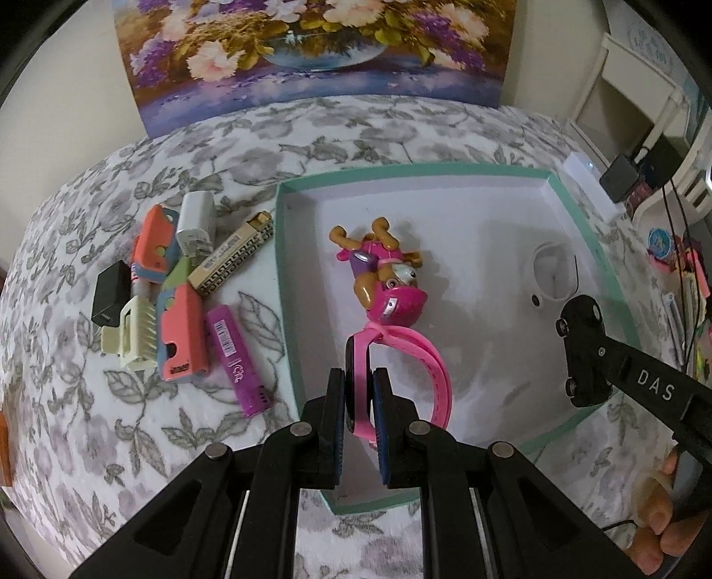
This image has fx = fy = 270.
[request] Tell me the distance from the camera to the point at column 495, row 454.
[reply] Roughly 6.2 cm.
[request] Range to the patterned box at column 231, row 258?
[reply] Roughly 19.0 cm.
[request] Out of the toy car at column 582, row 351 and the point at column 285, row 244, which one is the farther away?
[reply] The point at column 285, row 244.
